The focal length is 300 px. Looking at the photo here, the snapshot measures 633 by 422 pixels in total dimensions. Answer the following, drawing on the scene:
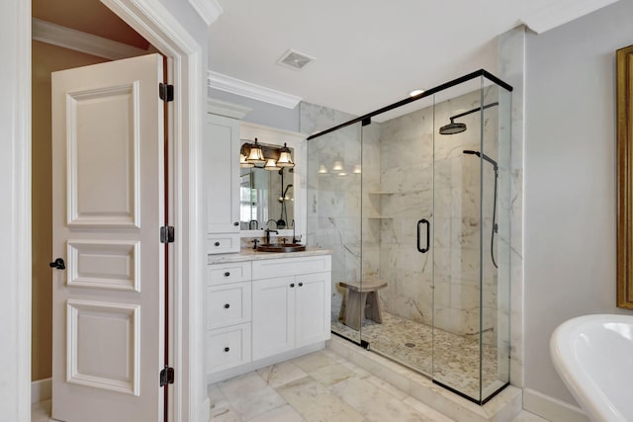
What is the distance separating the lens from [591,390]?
91cm

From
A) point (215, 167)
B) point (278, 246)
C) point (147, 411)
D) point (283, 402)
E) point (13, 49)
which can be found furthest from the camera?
point (278, 246)

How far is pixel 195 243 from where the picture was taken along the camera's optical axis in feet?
5.42

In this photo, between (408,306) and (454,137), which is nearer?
(454,137)

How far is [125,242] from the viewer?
1.65 metres

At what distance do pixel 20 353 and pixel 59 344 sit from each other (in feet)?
4.23

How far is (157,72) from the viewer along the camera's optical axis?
5.37ft

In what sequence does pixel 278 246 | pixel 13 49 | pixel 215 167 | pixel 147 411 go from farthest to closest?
pixel 278 246, pixel 215 167, pixel 147 411, pixel 13 49

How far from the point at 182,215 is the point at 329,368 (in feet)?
5.78

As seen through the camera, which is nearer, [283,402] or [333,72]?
[283,402]

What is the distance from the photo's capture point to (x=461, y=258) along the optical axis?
2.69 m

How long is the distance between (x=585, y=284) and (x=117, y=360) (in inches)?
107

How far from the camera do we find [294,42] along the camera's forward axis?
87.3 inches

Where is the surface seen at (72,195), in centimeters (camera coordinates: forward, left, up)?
(172, 140, 9)

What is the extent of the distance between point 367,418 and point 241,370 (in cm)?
104

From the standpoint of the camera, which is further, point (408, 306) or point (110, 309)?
point (408, 306)

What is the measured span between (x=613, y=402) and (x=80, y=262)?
257 cm

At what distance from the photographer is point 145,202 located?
1.63m

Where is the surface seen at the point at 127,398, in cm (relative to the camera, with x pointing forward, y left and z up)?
(165, 104, -103)

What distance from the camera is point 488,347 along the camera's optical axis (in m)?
2.00

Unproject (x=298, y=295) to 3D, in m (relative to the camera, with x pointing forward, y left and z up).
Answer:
(2.63, 0.16, -0.75)

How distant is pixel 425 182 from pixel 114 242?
2659mm

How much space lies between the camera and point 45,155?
2021mm
